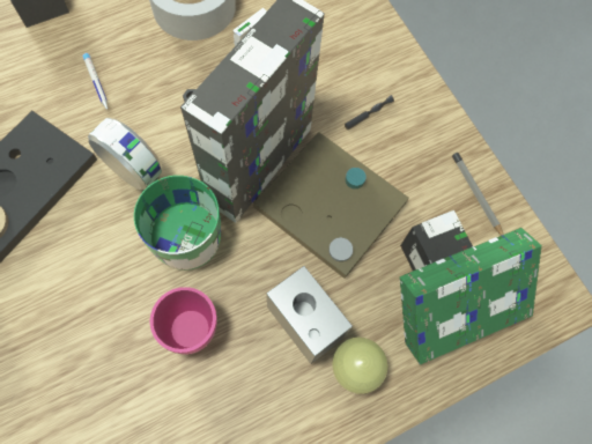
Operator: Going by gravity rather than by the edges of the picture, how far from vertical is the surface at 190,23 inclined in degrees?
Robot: 0
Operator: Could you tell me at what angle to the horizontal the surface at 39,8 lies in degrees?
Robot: 90
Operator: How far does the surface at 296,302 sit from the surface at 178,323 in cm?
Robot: 13.1
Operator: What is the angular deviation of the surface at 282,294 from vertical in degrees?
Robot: 90
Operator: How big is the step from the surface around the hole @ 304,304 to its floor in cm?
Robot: 4.2
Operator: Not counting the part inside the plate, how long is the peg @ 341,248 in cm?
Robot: 0.6
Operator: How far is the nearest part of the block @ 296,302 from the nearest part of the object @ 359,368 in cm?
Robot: 0.5
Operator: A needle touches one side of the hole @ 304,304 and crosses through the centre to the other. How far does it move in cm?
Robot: 2.4
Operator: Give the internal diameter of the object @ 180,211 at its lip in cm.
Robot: 8.5
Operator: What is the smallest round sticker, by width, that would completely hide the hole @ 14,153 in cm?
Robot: 1.4
